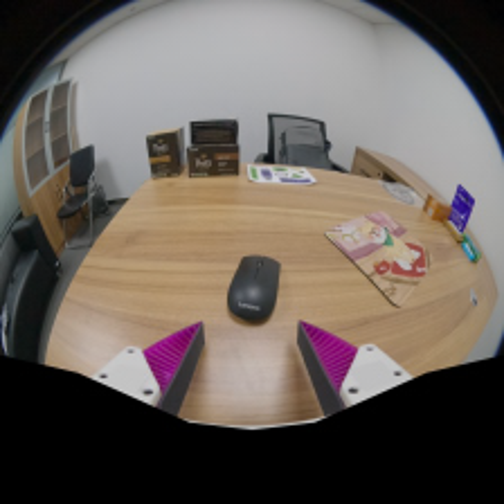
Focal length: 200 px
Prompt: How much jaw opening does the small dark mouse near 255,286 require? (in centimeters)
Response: About 5.7 centimeters.

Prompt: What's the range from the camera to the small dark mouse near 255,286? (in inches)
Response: About 9.0 inches.

